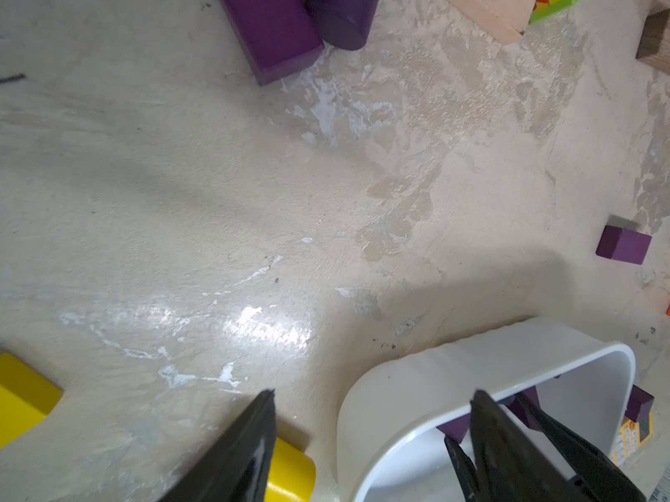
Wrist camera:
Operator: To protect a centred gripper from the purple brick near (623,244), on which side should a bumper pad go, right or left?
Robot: right
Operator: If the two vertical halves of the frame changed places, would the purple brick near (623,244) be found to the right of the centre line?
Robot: no
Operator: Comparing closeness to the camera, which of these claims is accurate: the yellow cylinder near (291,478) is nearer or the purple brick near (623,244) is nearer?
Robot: the yellow cylinder is nearer
